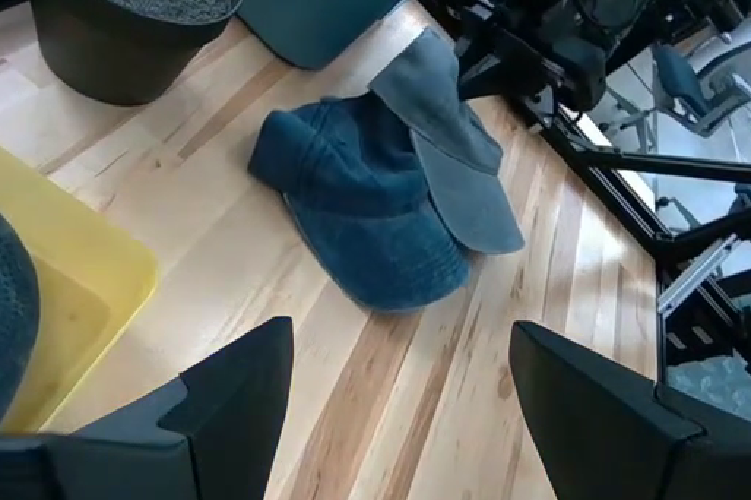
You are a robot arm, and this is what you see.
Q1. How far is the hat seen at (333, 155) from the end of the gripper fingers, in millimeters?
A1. 258 mm

